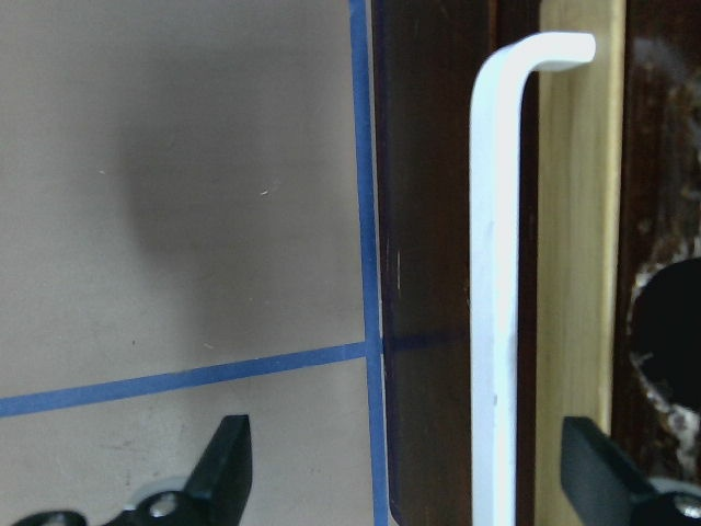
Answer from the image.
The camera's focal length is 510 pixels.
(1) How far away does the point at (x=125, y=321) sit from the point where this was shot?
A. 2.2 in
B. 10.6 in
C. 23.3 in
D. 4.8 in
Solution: B
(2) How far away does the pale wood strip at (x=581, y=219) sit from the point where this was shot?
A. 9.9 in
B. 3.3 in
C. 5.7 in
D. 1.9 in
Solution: C
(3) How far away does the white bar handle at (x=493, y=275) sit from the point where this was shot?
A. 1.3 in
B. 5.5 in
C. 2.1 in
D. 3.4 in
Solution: B
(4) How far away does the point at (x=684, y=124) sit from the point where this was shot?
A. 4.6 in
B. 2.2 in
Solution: A
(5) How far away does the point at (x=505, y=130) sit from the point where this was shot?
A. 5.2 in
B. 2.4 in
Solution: A
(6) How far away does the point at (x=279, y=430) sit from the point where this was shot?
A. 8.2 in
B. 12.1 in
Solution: B
